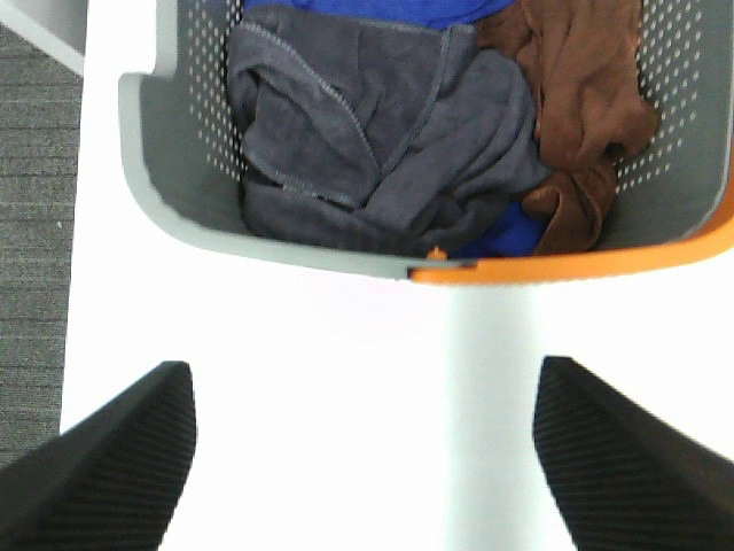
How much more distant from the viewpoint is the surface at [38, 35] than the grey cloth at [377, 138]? about 9.4 centimetres
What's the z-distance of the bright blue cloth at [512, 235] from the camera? about 33.9 centimetres
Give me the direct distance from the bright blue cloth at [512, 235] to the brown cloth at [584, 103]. about 8.5 centimetres
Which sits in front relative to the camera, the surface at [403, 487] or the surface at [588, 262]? the surface at [588, 262]
